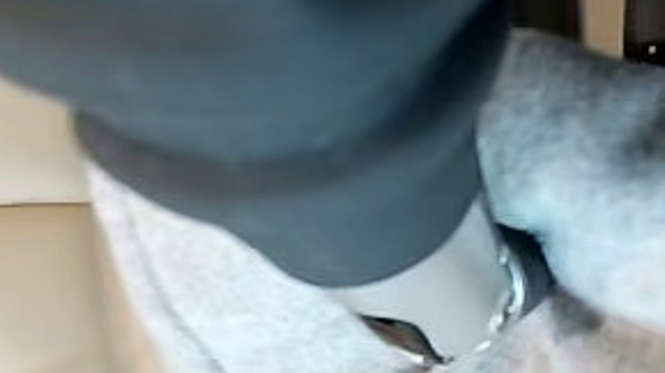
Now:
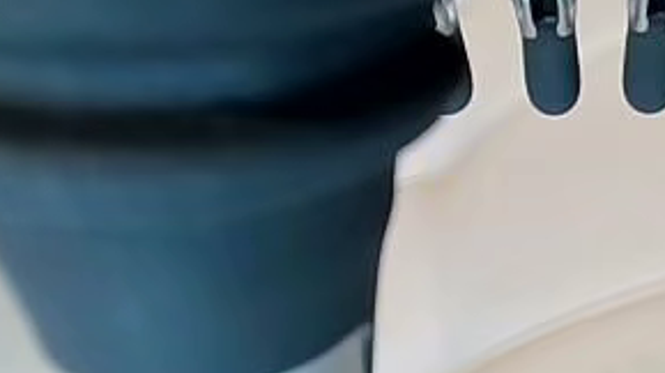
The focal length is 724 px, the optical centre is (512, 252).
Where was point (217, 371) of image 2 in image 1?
on the gripper
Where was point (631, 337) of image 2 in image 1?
out of view
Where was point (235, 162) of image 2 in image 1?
on the gripper
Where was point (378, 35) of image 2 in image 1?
on the gripper
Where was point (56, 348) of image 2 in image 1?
on the gripper
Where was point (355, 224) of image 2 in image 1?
on the gripper
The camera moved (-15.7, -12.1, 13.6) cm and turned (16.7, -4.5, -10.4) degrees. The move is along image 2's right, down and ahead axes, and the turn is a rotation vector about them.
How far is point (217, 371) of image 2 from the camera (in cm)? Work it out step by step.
Match in image 1: it moves with the camera, so can't triangulate
Depth by eye: about 6.1 cm
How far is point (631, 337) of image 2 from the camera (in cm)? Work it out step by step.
Match in image 1: out of view, so can't triangulate
Depth by eye: about 40.9 cm
